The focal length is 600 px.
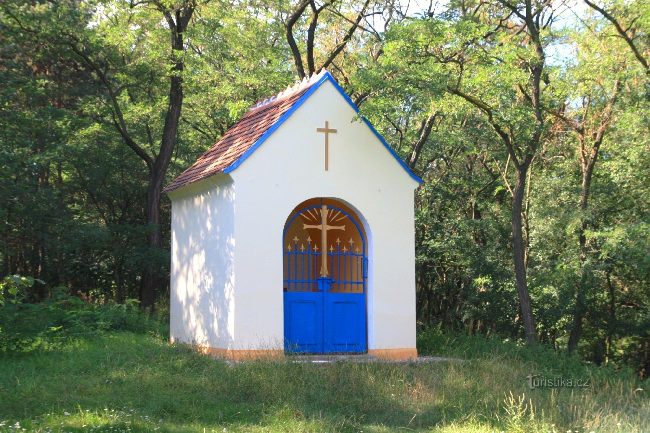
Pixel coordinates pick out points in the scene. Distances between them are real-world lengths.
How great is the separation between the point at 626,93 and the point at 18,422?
14105 mm

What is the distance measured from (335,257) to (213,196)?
2698 mm

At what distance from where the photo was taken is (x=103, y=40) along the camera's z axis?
16188 millimetres

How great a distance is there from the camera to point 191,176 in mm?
11445

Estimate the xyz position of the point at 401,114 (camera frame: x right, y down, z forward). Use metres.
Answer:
(1.63, -2.18, 12.91)

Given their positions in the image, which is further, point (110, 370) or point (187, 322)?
point (187, 322)

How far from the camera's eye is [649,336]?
17.2m

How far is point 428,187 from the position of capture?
19312mm

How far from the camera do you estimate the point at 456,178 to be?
19250mm

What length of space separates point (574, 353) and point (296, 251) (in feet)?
18.4

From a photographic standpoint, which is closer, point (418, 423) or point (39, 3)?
point (418, 423)

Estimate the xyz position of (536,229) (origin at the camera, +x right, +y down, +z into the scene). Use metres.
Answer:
(5.87, 0.35, 16.75)

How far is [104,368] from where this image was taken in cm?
812

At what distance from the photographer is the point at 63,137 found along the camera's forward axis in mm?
16500

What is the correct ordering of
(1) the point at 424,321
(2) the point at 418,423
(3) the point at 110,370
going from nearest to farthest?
(2) the point at 418,423 < (3) the point at 110,370 < (1) the point at 424,321

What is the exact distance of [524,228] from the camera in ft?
58.2

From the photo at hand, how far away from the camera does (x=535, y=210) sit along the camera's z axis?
1694 centimetres

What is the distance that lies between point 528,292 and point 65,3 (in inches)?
588

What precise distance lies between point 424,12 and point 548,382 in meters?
8.45

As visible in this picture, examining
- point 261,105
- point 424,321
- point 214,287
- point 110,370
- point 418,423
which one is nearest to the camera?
point 418,423

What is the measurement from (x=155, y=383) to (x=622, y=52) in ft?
40.6

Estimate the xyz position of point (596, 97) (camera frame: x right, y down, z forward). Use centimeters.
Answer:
(702, -308, 1559)

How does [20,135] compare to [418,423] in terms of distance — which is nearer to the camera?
[418,423]
